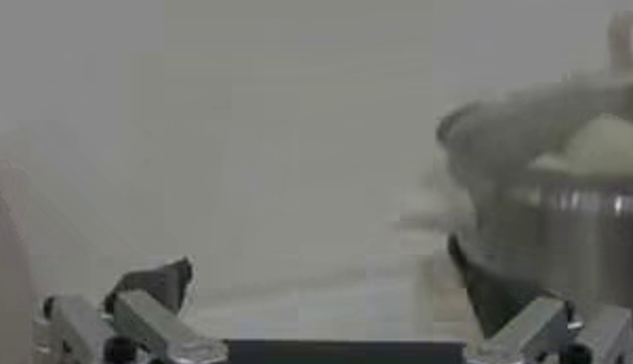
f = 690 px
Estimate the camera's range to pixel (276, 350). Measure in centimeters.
18 centimeters

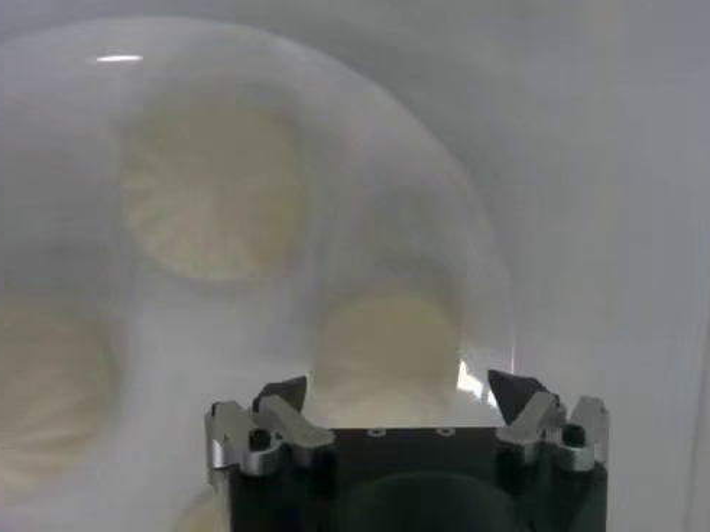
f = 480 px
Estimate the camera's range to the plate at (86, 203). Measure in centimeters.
21 centimeters

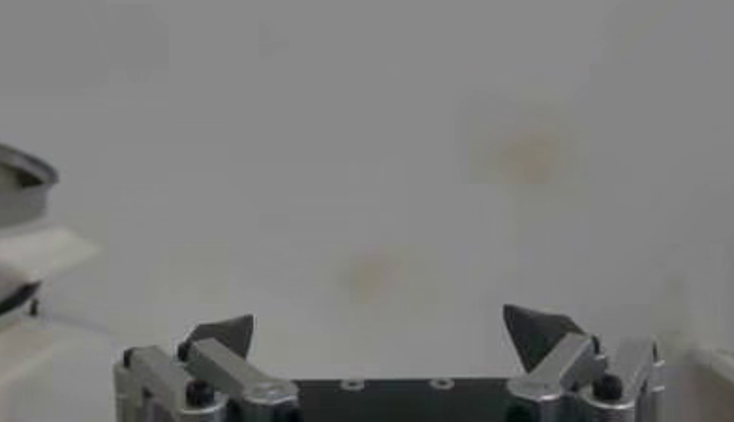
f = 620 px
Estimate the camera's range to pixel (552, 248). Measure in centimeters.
73 centimeters

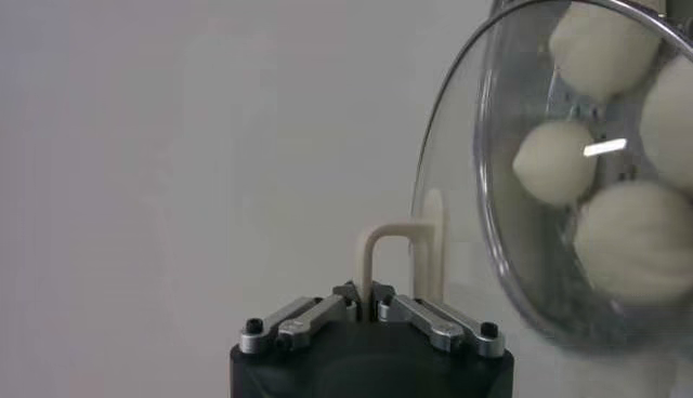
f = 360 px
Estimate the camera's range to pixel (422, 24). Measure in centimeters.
58 centimeters

